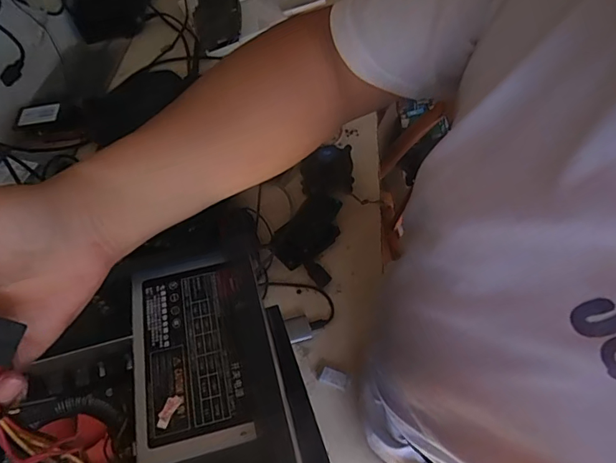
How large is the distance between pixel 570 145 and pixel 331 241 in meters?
0.539

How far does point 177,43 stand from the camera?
3.524 feet

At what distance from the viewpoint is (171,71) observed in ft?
3.325

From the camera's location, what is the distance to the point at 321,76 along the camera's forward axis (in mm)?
334

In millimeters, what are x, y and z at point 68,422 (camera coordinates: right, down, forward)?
(-198, 158, 385)

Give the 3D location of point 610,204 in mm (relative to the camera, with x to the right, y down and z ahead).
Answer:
(133, -12, 205)

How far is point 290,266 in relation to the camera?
72.6cm

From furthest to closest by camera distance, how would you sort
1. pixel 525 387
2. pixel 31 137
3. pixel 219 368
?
pixel 31 137 → pixel 219 368 → pixel 525 387

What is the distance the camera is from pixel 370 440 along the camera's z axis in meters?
0.538

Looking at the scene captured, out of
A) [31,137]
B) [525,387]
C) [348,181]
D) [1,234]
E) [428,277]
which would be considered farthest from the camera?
[31,137]

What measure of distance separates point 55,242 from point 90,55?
98.2 cm

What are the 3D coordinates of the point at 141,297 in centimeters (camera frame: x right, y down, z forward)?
(-12.0, 4.8, 33.6)

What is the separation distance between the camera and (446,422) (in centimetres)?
34.2

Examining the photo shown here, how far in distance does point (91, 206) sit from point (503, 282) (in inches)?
9.08

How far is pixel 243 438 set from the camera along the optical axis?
0.276m

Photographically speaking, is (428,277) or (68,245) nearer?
(68,245)

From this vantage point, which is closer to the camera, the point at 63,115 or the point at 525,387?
the point at 525,387

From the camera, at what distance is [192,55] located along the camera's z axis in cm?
105.6

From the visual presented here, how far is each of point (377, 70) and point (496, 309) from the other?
17.8cm

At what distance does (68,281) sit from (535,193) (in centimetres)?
24.2

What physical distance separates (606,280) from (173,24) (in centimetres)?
114.7

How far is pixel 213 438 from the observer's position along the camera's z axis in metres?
0.276

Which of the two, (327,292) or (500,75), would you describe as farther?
(327,292)
